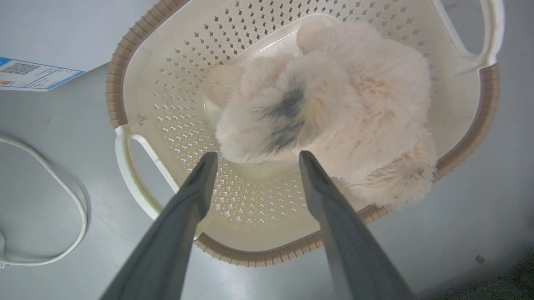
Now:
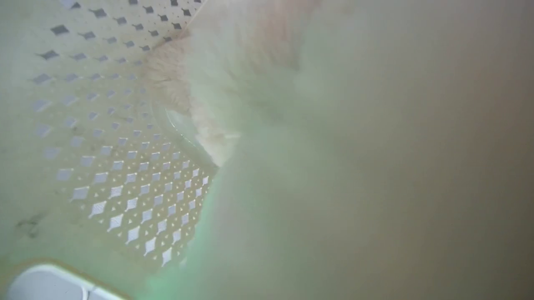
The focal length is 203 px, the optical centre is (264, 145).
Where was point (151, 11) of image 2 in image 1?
[223, 51]
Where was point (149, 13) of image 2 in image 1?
[222, 52]
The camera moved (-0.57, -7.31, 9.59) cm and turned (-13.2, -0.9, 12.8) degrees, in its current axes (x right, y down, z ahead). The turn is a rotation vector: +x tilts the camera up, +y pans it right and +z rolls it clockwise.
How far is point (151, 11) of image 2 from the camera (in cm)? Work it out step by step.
In image 1: (223, 51)
Lens distortion: small
With the camera's turn undone = (223, 51) rotated by (13.2, 0.9, -12.8) degrees = (192, 1)
Parallax in x = 192 - 151 = 41 px
Pixels from centre = 192 - 264 = -72 px
Depth = (focal length × move right - pixels from centre × move ahead) / parallax = (203 × (-0.57) - (-72) × 9.59) / 41 = (-115.71 - (-690.48)) / 41 = 574.77 / 41 = 14.0 cm
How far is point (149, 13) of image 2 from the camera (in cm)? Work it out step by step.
In image 1: (222, 52)
Lens distortion: small
With the camera's turn undone = (222, 52) rotated by (13.2, 0.9, -12.8) degrees = (192, 2)
Parallax in x = 192 - 149 = 43 px
Pixels from centre = 192 - 264 = -72 px
Depth = (focal length × move right - pixels from centre × move ahead) / parallax = (203 × (-0.57) - (-72) × 9.59) / 43 = (-115.71 - (-690.48)) / 43 = 574.77 / 43 = 13.4 cm
